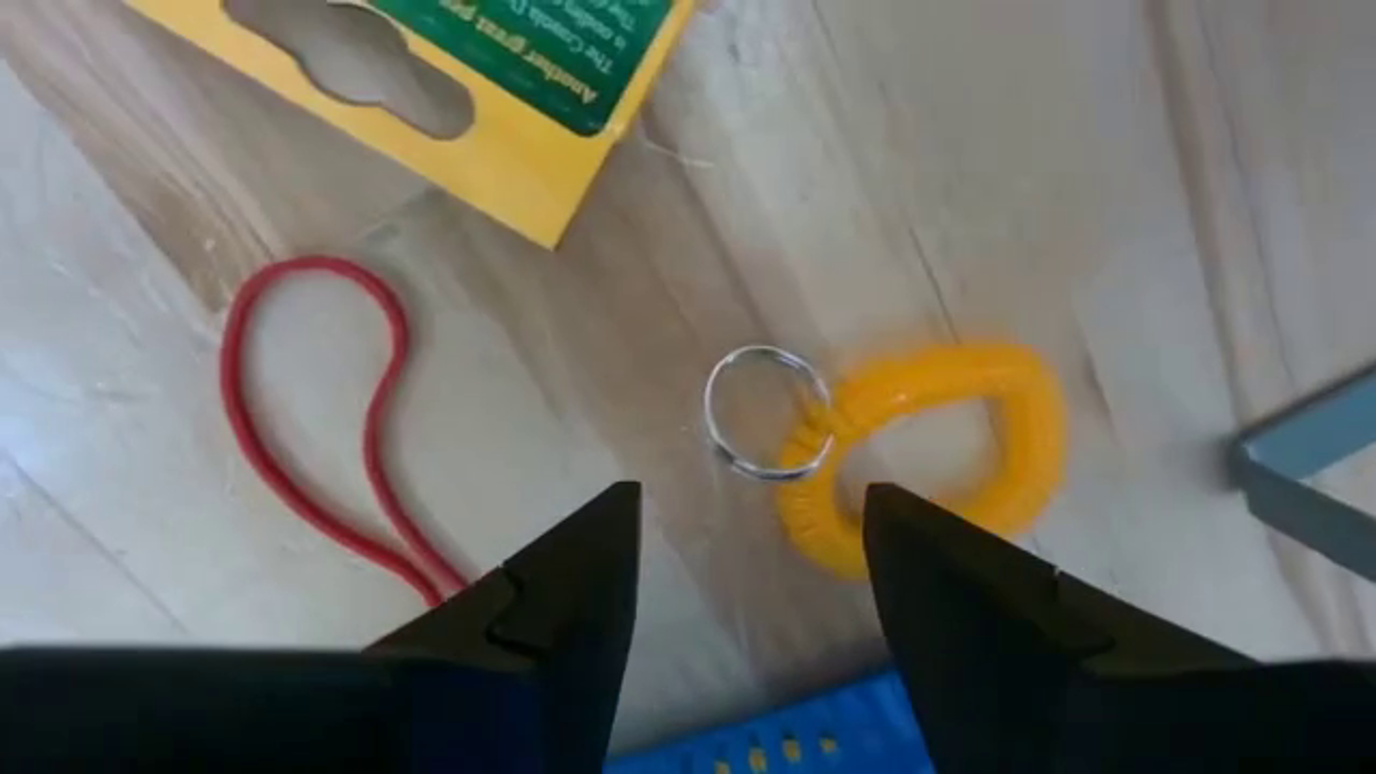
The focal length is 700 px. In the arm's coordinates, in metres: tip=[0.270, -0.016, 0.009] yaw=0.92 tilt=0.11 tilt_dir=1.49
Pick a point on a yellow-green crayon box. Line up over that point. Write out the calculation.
Yellow-green crayon box: pixel (431, 65)
Where the gripper would land: (735, 453)
Error right in the picture ≈ -0.045 m
Error up in the picture ≈ 0.064 m
Picture right, in the arm's axes = (cos(yaw), sin(yaw)) = (cos(0.92), sin(0.92)) = (0.606, 0.796)
Picture up, in the arm's axes = (-sin(yaw), cos(yaw)) = (-0.796, 0.606)
Move = error right × picture right + error up × picture up = -0.045 × (0.606, 0.796) + 0.064 × (-0.796, 0.606) = (-0.078, 0.003) m
Goal = tip + move = (0.270, -0.016) + (-0.078, 0.003) = (0.192, -0.013) m
Distance to move = √((-0.078)² + 0.003²) = 0.078 m
Lined up before the move (within 0.02 m)? 0.078 ≥ 0.02, so no
